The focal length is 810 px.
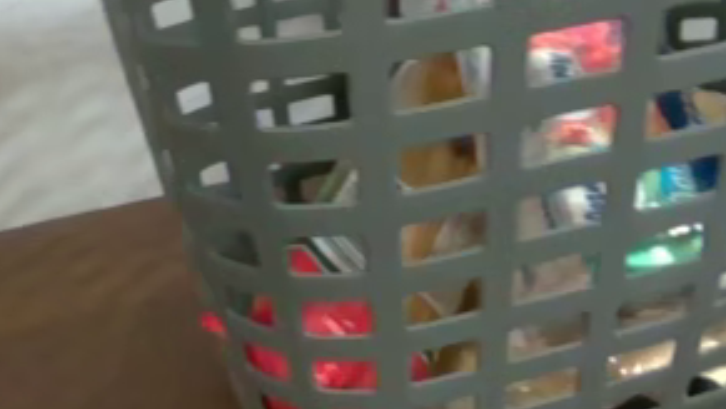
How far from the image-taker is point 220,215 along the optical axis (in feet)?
0.729

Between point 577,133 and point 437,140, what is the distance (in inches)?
1.78

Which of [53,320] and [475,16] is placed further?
[53,320]

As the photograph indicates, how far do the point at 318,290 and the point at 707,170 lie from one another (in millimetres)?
126

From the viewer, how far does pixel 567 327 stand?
0.887ft

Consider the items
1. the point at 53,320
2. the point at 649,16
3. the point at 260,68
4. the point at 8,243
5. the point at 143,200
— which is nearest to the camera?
the point at 260,68

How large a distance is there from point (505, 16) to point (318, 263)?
84 millimetres

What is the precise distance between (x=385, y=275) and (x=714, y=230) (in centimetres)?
10.6

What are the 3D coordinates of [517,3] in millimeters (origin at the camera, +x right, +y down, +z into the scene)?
(35, -46, 197)

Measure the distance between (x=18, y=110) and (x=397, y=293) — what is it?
1.413 feet

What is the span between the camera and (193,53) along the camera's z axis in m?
0.192

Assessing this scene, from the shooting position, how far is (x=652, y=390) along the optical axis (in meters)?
0.297

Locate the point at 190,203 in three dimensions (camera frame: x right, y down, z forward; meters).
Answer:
(-0.049, 0.000, 0.228)

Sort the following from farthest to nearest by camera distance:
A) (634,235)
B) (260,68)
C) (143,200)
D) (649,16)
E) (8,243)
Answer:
1. (143,200)
2. (8,243)
3. (634,235)
4. (649,16)
5. (260,68)

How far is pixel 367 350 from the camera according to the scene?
0.782ft

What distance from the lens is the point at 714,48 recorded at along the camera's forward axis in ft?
0.735

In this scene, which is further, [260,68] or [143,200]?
[143,200]

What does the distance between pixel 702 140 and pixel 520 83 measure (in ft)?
0.210

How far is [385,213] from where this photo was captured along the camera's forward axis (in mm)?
213

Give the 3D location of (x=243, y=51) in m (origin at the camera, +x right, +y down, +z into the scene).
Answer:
(-0.028, -0.035, 0.187)

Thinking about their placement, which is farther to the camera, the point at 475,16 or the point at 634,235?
the point at 634,235

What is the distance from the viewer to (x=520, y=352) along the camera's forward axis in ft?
0.860

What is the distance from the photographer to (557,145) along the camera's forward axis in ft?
0.744
